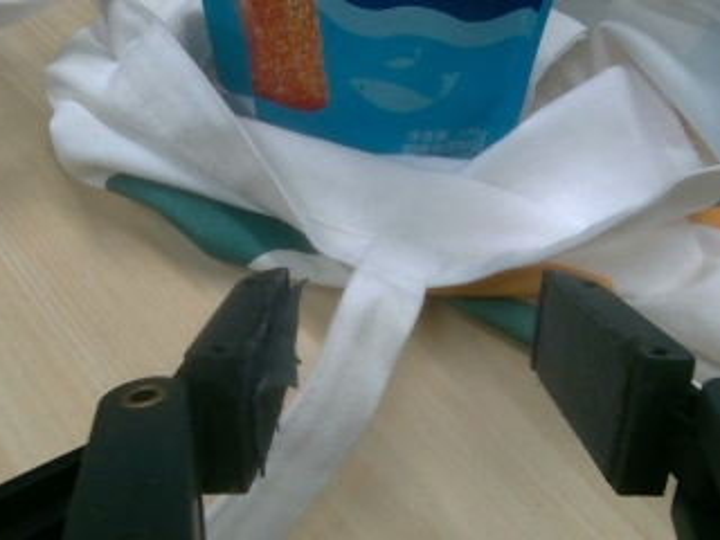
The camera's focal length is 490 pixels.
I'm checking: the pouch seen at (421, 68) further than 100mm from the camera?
yes
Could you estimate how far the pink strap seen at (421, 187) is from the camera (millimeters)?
not in view
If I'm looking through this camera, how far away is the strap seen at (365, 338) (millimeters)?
140
